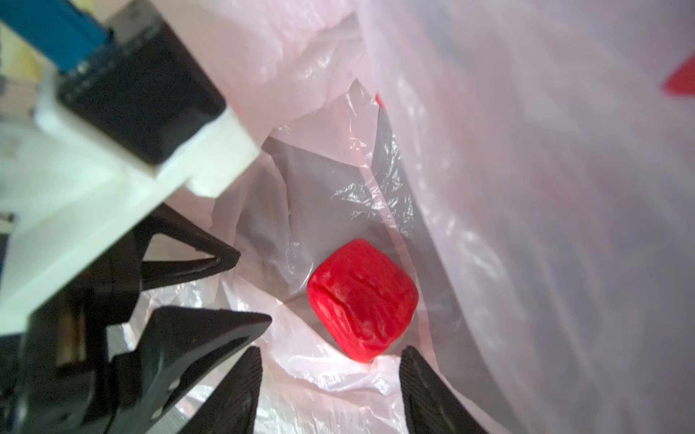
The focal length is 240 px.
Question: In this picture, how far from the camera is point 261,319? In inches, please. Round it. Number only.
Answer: 5

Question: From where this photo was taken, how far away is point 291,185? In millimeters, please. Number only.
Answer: 200

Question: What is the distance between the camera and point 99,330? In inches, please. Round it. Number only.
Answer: 3

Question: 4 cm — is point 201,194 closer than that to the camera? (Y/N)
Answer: N

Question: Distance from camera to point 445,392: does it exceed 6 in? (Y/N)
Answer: N

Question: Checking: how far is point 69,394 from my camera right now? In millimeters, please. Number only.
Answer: 70

